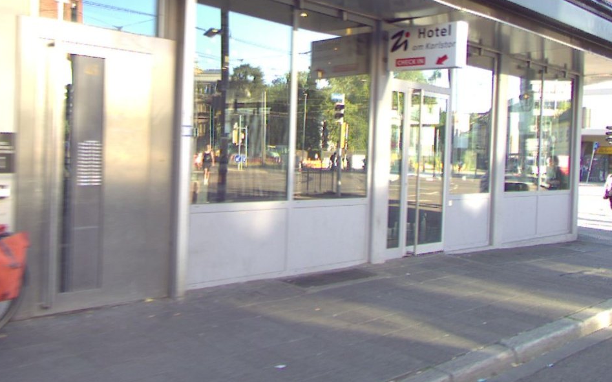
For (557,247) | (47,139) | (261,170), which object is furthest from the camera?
(557,247)

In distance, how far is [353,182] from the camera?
8.38m

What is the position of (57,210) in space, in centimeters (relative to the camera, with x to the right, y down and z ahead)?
(-196, 16, 486)

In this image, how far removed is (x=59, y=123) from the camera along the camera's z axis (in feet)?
15.8

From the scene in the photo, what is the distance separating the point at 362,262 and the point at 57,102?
4532 mm

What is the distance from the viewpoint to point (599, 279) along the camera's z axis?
8.39m

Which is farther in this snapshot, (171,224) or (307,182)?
(307,182)

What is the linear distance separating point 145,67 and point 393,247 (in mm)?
4472

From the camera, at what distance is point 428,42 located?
7.86 meters

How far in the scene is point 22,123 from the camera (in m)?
4.60

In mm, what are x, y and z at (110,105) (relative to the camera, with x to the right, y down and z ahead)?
(-1643, -692, 5203)

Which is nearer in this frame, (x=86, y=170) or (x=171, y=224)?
(x=86, y=170)

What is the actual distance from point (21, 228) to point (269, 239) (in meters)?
3.22

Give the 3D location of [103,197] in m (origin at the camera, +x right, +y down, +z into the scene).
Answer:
(-1.68, 0.06, 5.16)

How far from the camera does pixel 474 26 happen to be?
904cm

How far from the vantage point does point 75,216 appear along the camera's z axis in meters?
4.99

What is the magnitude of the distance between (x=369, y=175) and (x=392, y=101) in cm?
95

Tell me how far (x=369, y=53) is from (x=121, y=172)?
414 cm

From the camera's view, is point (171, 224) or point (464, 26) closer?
point (171, 224)

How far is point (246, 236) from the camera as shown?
6.63 m

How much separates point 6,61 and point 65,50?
487 millimetres

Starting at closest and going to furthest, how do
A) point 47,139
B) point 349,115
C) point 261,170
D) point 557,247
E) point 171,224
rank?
point 47,139 < point 171,224 < point 349,115 < point 261,170 < point 557,247

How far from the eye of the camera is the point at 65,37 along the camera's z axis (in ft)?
15.6
